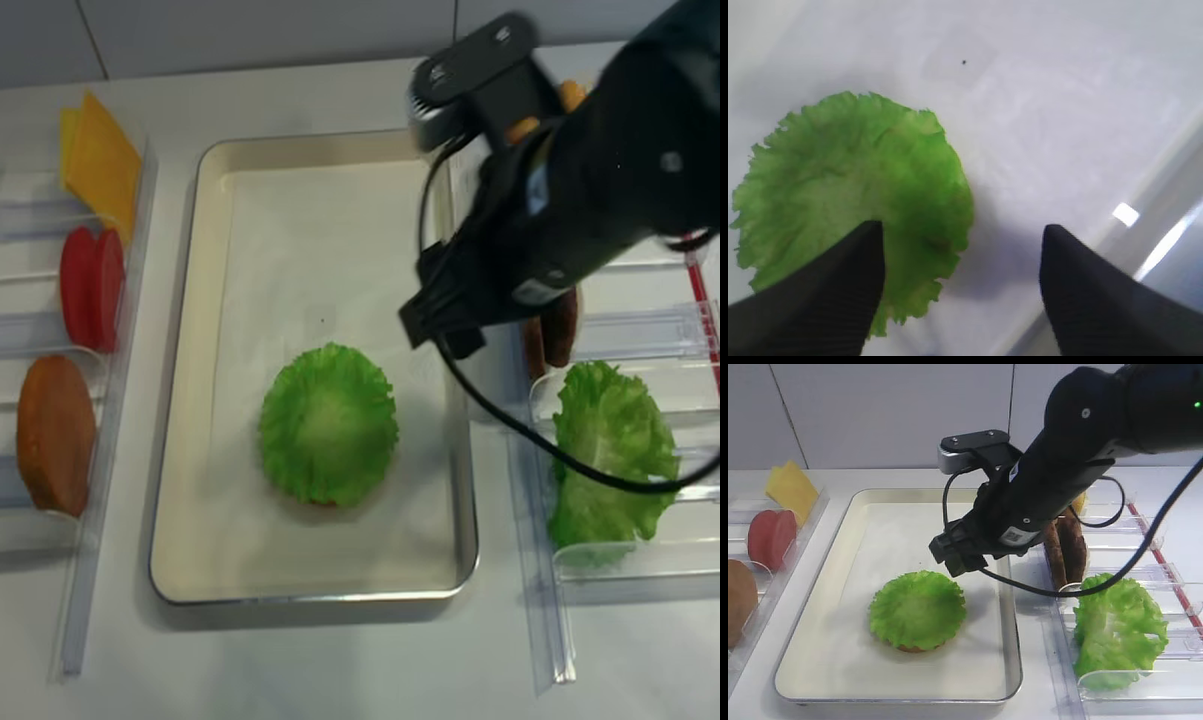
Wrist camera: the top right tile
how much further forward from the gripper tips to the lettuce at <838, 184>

Around 2.2 inches

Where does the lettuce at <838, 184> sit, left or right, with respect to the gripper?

Left

